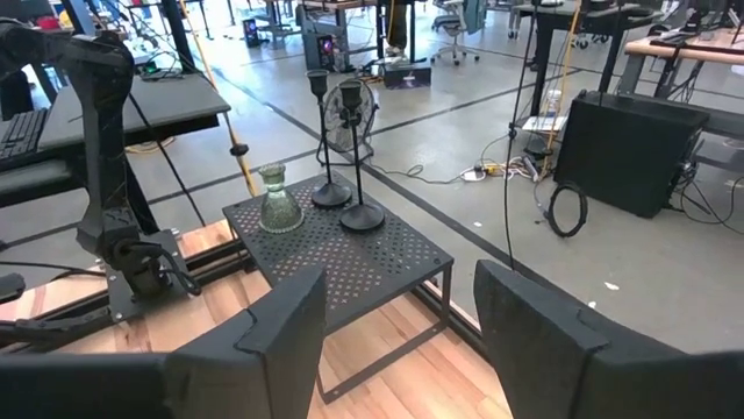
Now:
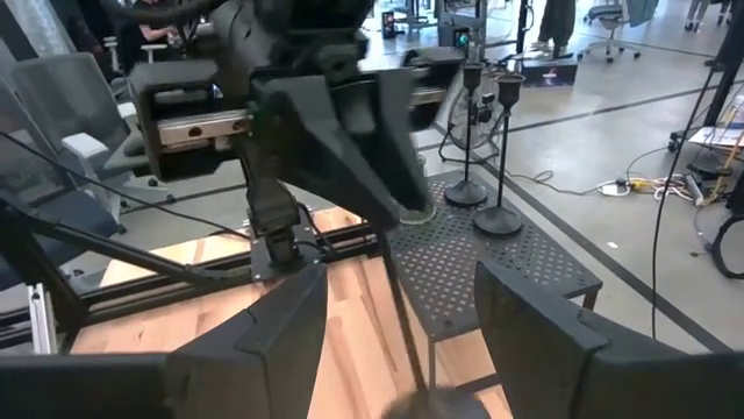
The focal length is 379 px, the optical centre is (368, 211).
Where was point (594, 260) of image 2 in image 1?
[464, 239]
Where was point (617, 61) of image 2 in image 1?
[463, 63]
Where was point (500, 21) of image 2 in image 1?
[360, 29]
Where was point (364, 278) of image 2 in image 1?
[243, 294]
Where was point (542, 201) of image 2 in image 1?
[416, 194]
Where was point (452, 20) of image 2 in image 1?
[315, 28]
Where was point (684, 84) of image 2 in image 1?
[514, 82]
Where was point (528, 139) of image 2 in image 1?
[398, 137]
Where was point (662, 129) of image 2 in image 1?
[503, 120]
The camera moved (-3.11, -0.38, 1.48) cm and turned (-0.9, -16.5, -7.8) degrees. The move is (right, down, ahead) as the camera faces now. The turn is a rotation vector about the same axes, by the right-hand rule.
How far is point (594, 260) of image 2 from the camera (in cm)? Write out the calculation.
In image 1: (464, 239)
Lens distortion: small
With the camera's turn undone = (464, 239) rotated by (0.9, 16.5, 7.8) degrees = (587, 259)
Shift in x = 587 − 594 = -7 px, too small to triangulate
Depth by eye ≈ 182.4 cm
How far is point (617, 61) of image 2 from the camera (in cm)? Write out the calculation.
In image 1: (463, 63)
Lens distortion: small
With the camera's turn undone = (463, 63) rotated by (0.9, 16.5, 7.8) degrees = (617, 60)
Shift in y = 60 − 61 = -1 px, too small to triangulate
Depth by eye ≈ 438.9 cm
